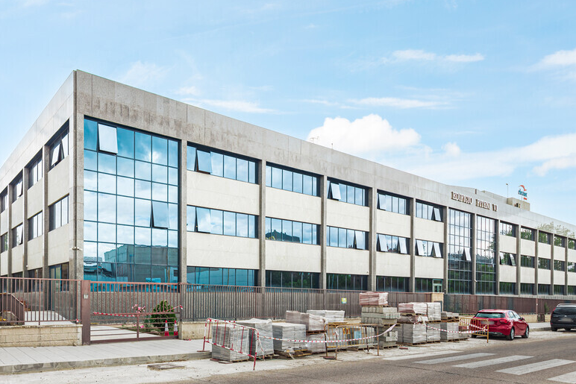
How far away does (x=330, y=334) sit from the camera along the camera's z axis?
740 inches

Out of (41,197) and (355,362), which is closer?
(355,362)

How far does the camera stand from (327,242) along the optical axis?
36964mm

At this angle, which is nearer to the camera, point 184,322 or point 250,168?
point 184,322

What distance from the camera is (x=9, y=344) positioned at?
16224 millimetres

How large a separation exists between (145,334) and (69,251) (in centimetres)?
603

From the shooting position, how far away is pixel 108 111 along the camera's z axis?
2536cm

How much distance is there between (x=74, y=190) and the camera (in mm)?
24146

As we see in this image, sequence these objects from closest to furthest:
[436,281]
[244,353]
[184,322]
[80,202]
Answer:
[244,353]
[184,322]
[80,202]
[436,281]

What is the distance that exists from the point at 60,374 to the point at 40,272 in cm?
1934

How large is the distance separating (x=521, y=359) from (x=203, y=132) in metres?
19.3

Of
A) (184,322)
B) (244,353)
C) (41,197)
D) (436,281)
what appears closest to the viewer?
(244,353)

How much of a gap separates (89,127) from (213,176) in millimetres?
7406

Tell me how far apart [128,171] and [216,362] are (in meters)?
13.6

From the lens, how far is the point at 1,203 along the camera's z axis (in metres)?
44.1

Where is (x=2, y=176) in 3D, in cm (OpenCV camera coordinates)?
(-2283, -126, 4302)

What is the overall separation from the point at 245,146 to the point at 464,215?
2955 centimetres

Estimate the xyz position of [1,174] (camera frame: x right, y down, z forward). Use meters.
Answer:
(-23.15, -1.39, 43.52)

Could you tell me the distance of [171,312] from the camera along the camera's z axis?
20.3m

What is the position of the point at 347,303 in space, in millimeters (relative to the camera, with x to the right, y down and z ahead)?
(3354, 6285, 30367)

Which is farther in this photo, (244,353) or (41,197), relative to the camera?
(41,197)

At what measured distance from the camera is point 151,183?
27.1 m

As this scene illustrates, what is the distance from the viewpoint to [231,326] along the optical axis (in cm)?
1598
